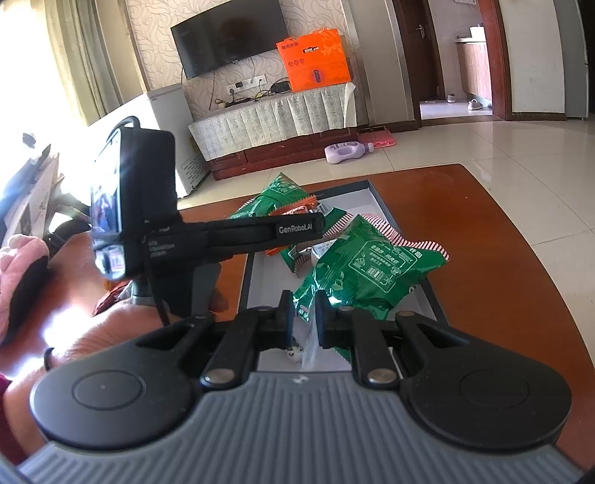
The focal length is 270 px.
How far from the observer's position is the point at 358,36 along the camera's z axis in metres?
1.688

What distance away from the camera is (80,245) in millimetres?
606

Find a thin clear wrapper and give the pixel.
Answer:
(311, 338)

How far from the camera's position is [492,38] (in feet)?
5.170

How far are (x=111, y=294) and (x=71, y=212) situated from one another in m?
1.277

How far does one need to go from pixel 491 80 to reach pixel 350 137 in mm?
1689

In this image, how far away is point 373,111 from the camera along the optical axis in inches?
79.74

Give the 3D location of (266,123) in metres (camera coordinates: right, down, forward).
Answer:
(-0.257, -0.717, 1.791)

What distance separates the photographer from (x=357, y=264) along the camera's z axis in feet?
0.675

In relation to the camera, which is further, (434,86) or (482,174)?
(434,86)

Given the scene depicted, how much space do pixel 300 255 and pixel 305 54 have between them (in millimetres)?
1627

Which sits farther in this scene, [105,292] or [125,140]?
[105,292]

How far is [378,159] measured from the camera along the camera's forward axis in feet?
5.470

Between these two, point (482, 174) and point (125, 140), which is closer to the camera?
point (125, 140)

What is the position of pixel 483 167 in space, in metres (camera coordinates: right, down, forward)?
(1.038, -0.349, 1.317)

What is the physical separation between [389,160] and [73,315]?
1.695 meters

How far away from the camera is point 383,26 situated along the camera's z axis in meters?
1.618

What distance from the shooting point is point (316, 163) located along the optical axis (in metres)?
1.858
